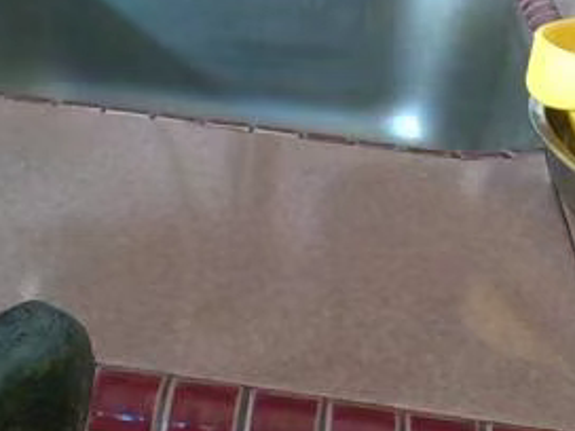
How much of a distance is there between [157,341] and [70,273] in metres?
0.039

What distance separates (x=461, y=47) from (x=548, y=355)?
1.350 feet

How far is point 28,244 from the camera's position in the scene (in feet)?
0.855

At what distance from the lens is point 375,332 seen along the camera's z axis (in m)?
0.239

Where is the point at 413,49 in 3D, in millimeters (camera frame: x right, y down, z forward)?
(94, -122, 642)

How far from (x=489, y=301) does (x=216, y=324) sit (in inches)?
3.30

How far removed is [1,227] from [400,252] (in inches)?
4.99

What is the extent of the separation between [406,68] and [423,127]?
0.046 metres

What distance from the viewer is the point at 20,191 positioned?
0.286 meters

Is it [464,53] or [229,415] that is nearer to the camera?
[229,415]

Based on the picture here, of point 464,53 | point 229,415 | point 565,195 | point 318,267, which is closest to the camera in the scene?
point 229,415

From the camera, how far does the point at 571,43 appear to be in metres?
0.307

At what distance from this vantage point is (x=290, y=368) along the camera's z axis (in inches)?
8.80

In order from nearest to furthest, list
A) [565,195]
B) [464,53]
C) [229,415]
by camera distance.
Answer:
[229,415]
[565,195]
[464,53]

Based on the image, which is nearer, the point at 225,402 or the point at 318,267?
the point at 225,402

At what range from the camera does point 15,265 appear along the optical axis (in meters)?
0.251

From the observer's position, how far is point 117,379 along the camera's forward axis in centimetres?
21.4

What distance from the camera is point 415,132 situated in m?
0.656

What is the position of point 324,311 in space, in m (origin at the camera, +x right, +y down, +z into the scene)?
(0.011, 0.028, 0.245)

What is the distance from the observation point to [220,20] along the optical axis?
0.661 metres

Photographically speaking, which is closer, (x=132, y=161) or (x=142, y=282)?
(x=142, y=282)

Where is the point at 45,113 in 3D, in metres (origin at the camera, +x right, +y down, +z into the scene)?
(-0.094, -0.040, 0.336)

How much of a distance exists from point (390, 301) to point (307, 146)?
0.323 ft
